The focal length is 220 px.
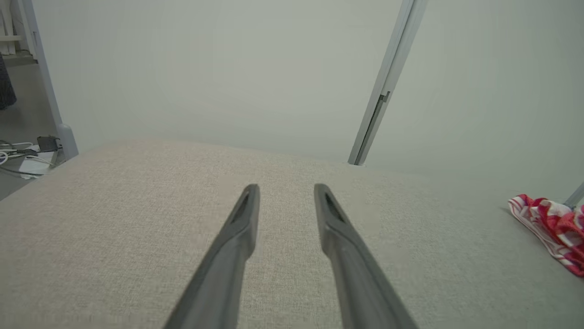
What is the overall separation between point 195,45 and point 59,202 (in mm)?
529

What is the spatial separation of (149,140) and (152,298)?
1.187ft

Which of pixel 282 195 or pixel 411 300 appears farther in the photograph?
pixel 282 195

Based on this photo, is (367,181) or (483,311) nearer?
(483,311)

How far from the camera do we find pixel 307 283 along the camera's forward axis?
0.22 metres

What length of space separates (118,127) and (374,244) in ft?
2.77

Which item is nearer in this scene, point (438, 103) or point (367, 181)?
point (367, 181)

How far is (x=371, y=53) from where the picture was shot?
640 millimetres

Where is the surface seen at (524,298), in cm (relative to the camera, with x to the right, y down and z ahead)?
(27.6, 14.8, 24.7)

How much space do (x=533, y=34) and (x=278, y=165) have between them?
34.21 inches

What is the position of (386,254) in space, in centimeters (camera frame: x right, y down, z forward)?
(11.3, 9.6, 26.6)

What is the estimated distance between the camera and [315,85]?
680mm

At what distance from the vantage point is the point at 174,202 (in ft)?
0.93

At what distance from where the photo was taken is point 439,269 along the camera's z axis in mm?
262

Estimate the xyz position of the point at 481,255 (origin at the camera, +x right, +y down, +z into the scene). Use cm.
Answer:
(25.8, 11.1, 29.5)

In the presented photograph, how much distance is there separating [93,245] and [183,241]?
0.09 m

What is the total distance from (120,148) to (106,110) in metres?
0.43

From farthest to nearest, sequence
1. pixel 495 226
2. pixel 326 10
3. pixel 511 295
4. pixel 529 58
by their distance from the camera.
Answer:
pixel 529 58 > pixel 326 10 > pixel 495 226 > pixel 511 295

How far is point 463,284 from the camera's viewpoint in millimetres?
249

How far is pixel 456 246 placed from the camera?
301 mm

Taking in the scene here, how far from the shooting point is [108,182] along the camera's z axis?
305mm

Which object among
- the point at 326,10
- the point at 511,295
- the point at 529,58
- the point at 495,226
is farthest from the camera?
the point at 529,58

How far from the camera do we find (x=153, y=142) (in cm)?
44.1
